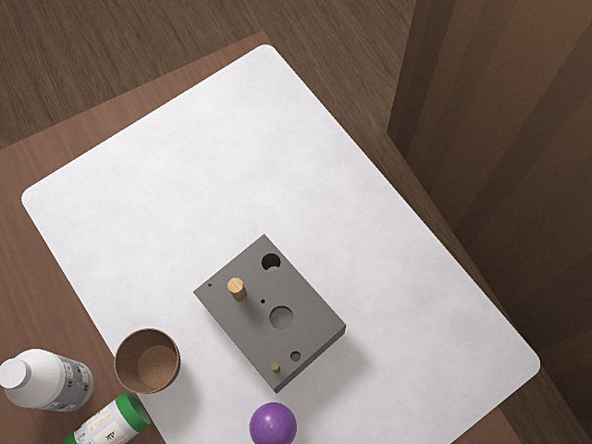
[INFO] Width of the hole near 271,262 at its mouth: 2.4 centimetres
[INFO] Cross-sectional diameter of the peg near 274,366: 0.9 centimetres
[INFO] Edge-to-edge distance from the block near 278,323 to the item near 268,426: 1.2 centimetres
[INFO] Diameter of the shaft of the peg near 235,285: 1.8 centimetres
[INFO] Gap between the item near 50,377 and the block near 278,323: 16.5 centimetres
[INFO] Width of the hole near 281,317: 2.9 centimetres
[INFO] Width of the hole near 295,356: 1.2 centimetres
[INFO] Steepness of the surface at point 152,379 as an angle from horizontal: 0°
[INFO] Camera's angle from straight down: 20°
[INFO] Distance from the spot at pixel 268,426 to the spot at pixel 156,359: 17.7 centimetres
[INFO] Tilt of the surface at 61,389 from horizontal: 89°
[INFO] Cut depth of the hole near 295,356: 1.8 centimetres
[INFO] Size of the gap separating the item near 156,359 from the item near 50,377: 4.8 centimetres
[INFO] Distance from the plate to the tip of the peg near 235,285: 4.8 centimetres
